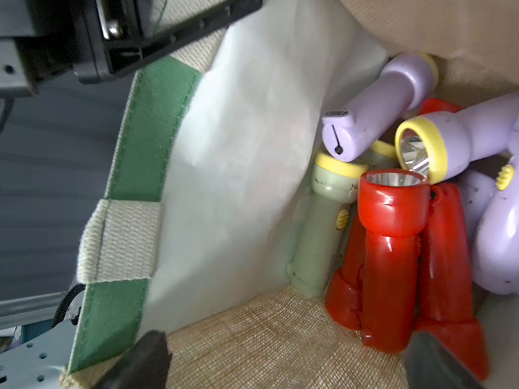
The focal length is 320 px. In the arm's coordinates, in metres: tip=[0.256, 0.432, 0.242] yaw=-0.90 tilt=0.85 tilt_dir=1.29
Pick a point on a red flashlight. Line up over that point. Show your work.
Red flashlight: at (391, 190)
Going straight down, the gripper lands at: (414, 285)
Gap right in the image ≈ -0.003 m
Gap up in the image ≈ 0.059 m
Image right, in the arm's axes = (cos(yaw), sin(yaw)) = (cos(-0.90), sin(-0.90)) = (0.622, -0.783)
Image up, in the arm's axes = (-sin(yaw), cos(yaw)) = (0.783, 0.622)
Move = gap right × image right + gap up × image up = -0.003 × (0.622, -0.783) + 0.059 × (0.783, 0.622) = (0.044, 0.039) m
New position = tip + move = (0.256, 0.432) + (0.044, 0.039) = (0.300, 0.471) m
Length of the move = √(0.044² + 0.039²) = 0.059 m
Lined up before the move (within 0.02 m)? 0.059 ≥ 0.02, so no
